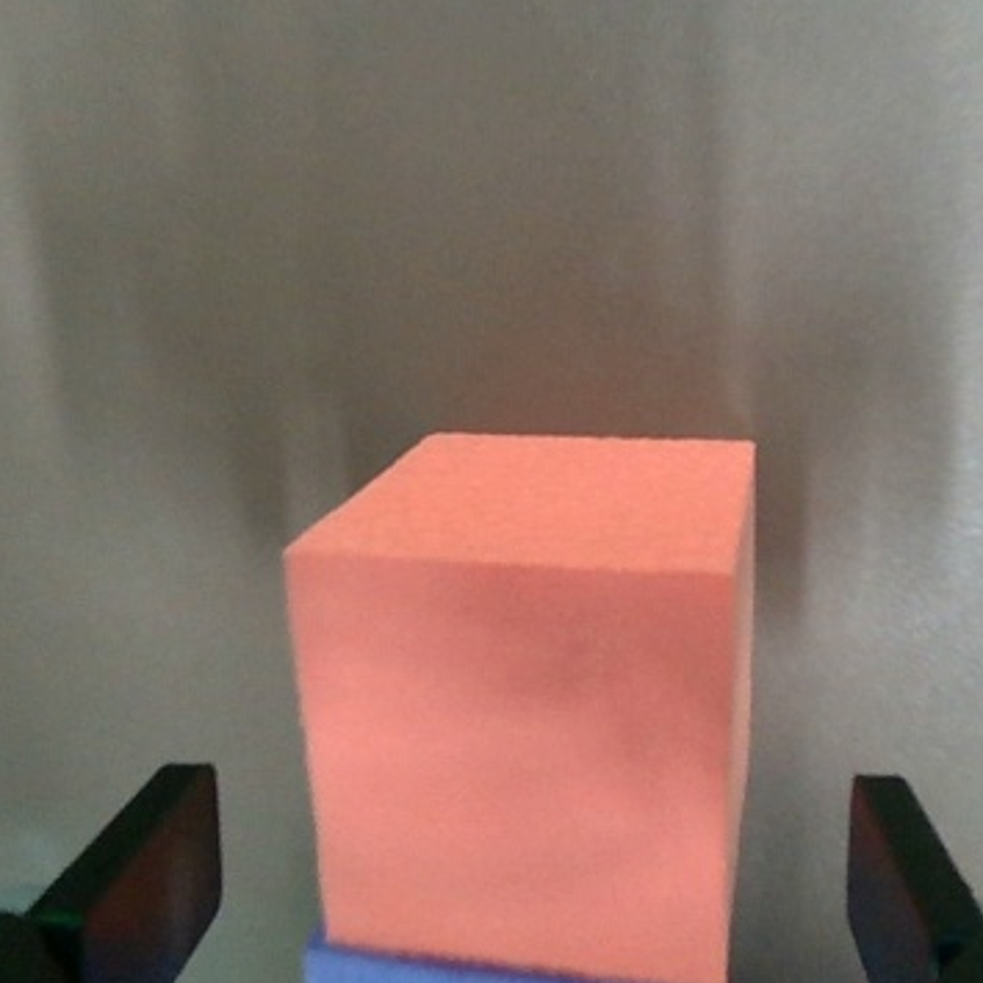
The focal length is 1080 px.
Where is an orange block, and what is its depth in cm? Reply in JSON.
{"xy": [524, 613], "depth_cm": 12.7}
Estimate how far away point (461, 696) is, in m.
0.132
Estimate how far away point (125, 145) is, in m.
0.191
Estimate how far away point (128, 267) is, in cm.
19.6
